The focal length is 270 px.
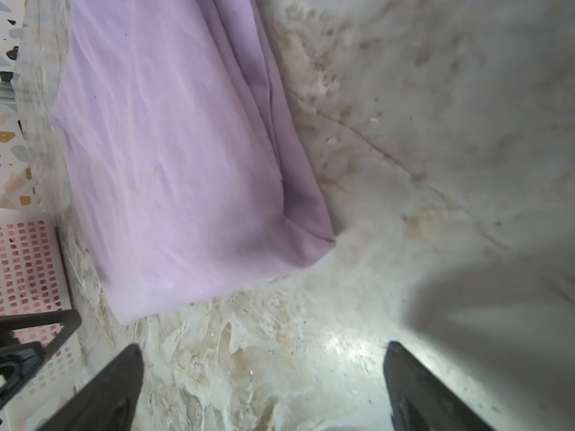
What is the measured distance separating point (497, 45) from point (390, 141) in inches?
1.43

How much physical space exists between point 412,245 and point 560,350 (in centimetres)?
4.5

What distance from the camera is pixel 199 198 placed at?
0.390 feet

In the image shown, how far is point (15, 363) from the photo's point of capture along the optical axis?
0.548 ft

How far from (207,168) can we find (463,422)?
109mm

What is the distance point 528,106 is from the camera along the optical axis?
7.9cm

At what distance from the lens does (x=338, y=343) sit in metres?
0.129

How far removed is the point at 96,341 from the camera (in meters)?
0.392

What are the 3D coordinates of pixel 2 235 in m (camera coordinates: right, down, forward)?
(-0.444, 0.030, 0.378)

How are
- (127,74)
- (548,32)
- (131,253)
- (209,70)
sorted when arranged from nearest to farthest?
(548,32), (209,70), (127,74), (131,253)

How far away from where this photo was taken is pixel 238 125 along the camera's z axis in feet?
0.347

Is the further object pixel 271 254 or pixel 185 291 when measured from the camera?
pixel 185 291

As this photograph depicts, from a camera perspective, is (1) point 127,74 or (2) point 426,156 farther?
(1) point 127,74

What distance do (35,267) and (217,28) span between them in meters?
0.504

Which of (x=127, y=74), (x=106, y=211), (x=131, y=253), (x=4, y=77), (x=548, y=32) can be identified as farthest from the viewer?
(x=4, y=77)

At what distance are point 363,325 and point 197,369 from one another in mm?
157

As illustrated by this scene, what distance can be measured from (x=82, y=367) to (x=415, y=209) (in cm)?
58.9

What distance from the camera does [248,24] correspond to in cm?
11.8

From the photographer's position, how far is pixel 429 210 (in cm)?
9.8

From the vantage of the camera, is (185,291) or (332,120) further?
(185,291)

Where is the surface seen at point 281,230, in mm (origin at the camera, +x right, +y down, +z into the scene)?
(-3, 6, 112)

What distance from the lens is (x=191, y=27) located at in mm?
111

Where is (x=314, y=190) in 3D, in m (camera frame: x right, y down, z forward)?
(0.011, -0.011, 0.122)
